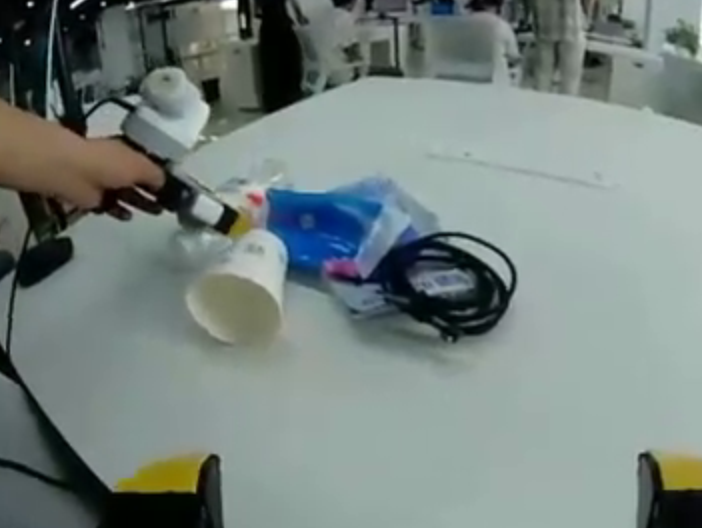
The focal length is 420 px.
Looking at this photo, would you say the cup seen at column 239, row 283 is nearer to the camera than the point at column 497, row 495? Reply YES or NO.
NO.

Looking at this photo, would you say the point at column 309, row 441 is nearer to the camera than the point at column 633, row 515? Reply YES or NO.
NO.

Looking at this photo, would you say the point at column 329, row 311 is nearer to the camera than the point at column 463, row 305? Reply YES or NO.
NO.

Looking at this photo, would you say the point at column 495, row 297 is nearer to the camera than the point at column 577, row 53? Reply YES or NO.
YES.

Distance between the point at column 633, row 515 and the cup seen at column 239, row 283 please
As the crow flies, the point at column 633, row 515 to the cup seen at column 239, row 283 is 29.5 cm.

